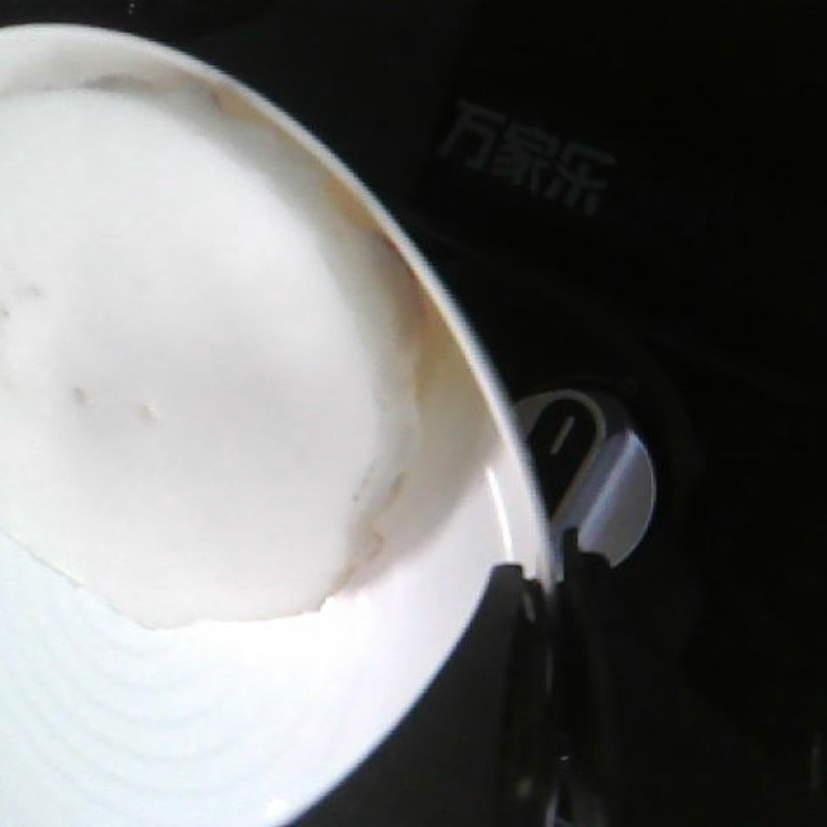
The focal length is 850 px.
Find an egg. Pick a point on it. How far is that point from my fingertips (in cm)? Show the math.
Where the fingertips would meet: at (557, 626), depth ≈ 11.7 cm
Egg: at (205, 340), depth ≈ 12.7 cm
Ahead = object depth − fingertip depth = 12.7 − 11.7 = 1.0 cm
Right of the fingertips ≈ -5.2 cm
Down from the fingertips ≈ -4.0 cm
Distance = √(ahead² + right² + down²) = √(1.0² + (-5.2)² + (-4.0)²) = 6.6 cm
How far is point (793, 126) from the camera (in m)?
0.190
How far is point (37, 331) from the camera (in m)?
0.135
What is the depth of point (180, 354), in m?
0.129
